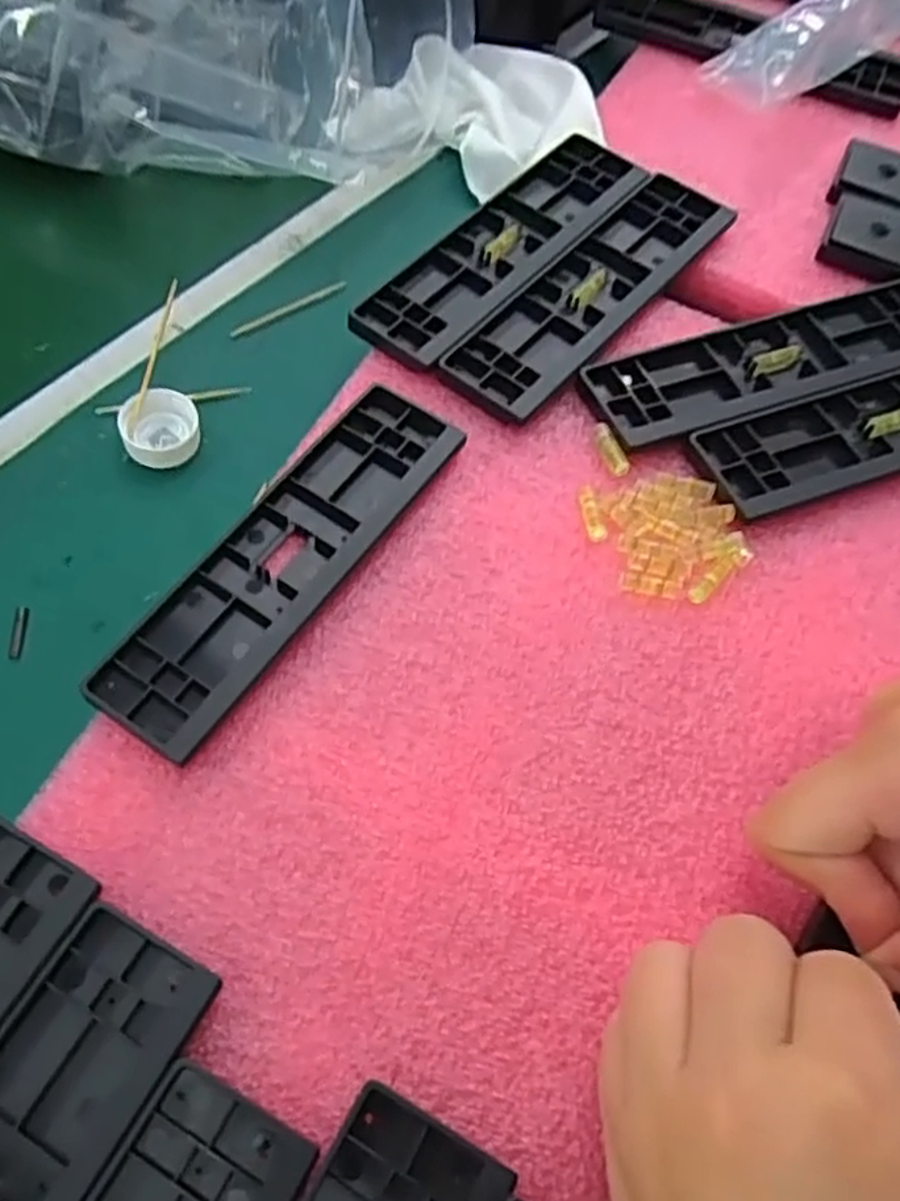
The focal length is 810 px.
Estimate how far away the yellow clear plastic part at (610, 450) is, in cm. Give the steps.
Opposite edges: (595, 425), (626, 474)
Real size ≈ 2.2 cm
Apparent size = √((626 - 595)² + (474 - 425)²) = 58 px
Distance from the camera = focal length × real size / apparent size = 810 × 2.2 / 58 = 30.7 cm
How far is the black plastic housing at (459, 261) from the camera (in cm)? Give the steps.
Opposite edges: (381, 351), (611, 151)
Real size ≈ 12.9 cm
Apparent size = √((611 - 381)² + (351 - 151)²) = 305 px
Distance from the camera = focal length × real size / apparent size = 810 × 12.9 / 305 = 34.3 cm
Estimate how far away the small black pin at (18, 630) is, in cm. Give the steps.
Opposite edges: (23, 606), (13, 661)
Real size ≈ 2.0 cm
Apparent size = √((23 - 13)² + (661 - 606)²) = 56 px
Distance from the camera = focal length × real size / apparent size = 810 × 2.0 / 56 = 28.9 cm
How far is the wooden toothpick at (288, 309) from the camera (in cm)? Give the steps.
Opposite edges: (230, 337), (346, 283)
Real size ≈ 5.7 cm
Apparent size = √((346 - 230)² + (337 - 283)²) = 128 px
Distance from the camera = focal length × real size / apparent size = 810 × 5.7 / 128 = 36.1 cm
